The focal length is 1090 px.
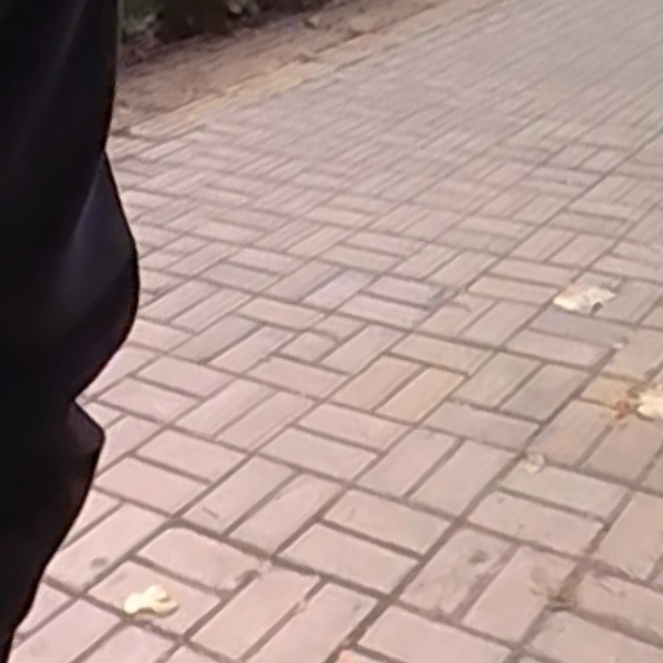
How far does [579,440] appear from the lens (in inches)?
75.97

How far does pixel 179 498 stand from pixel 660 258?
137.7cm

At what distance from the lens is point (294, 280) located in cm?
276.5

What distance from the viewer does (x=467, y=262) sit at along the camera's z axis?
2.805 metres

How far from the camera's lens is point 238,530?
176.1cm

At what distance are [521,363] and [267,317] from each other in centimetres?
62.7

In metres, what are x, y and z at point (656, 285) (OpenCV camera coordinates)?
(0.747, -0.106, 2.471)

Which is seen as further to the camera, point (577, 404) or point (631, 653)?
point (577, 404)

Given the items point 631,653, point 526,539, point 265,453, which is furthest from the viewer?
point 265,453

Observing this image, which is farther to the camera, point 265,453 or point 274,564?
point 265,453

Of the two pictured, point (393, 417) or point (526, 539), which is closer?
point (526, 539)

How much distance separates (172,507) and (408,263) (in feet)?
3.326

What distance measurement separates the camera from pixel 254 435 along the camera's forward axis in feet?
6.664

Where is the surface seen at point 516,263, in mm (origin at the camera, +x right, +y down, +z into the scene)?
(458, -167, 2682)

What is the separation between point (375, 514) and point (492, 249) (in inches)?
49.23

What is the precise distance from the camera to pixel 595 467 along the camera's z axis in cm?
182.8

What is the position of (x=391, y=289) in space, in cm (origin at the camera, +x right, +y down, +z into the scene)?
(14.1, -9.9, 253.9)

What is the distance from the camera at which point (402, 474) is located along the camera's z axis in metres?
1.832

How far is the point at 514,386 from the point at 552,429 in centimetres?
15.3

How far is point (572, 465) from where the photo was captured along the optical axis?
1.823 m

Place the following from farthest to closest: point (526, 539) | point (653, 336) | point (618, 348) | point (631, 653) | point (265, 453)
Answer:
point (653, 336) → point (618, 348) → point (265, 453) → point (526, 539) → point (631, 653)

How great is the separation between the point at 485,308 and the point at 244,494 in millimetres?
829

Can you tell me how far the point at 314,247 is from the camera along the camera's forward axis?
9.674ft
